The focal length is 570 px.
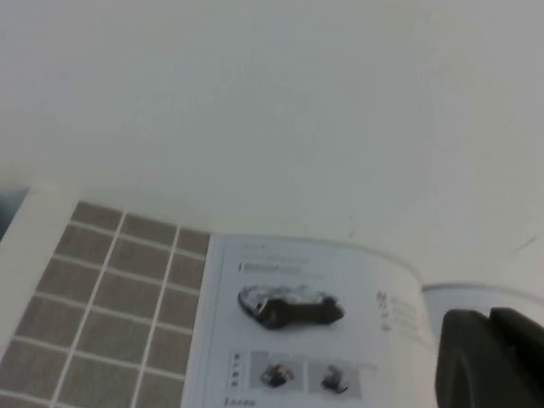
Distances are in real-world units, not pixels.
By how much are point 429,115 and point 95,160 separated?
0.849ft

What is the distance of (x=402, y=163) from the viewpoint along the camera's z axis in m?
0.44

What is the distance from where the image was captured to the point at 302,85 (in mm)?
402

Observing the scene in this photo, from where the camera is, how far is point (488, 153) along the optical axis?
43.5 centimetres

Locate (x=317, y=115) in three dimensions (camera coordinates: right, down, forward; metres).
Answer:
(0.033, -0.064, 0.418)

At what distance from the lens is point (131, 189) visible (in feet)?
1.56

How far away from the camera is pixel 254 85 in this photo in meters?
0.41

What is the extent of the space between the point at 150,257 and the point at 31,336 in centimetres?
12.7

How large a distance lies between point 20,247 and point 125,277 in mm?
89

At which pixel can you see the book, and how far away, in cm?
[293,332], 47.9 cm

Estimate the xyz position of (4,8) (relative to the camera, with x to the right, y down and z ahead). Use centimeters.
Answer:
(-17.8, -13.0, 38.1)

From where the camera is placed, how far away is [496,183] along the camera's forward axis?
0.45 m

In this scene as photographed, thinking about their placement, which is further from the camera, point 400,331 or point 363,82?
point 400,331

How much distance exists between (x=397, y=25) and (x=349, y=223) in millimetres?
179

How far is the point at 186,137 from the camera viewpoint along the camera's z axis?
0.44m

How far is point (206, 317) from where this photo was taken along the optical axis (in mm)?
478
